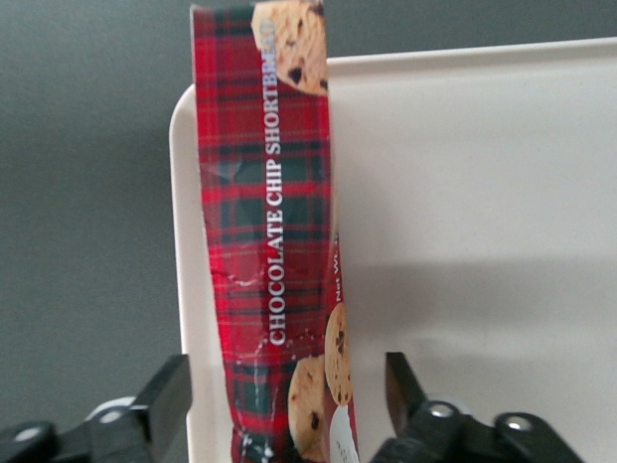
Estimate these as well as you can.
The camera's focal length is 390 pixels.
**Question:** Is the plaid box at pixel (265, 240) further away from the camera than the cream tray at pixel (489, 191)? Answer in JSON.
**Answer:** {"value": false}

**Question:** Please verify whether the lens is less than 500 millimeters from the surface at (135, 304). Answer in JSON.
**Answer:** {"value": true}

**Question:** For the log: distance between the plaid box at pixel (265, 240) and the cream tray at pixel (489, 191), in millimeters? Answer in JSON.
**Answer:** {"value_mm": 131}

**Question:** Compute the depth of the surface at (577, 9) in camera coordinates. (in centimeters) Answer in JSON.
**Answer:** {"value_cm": 19.8}

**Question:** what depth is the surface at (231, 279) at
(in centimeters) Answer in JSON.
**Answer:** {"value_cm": 11.2}

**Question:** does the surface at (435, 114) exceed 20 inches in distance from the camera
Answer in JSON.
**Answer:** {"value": false}

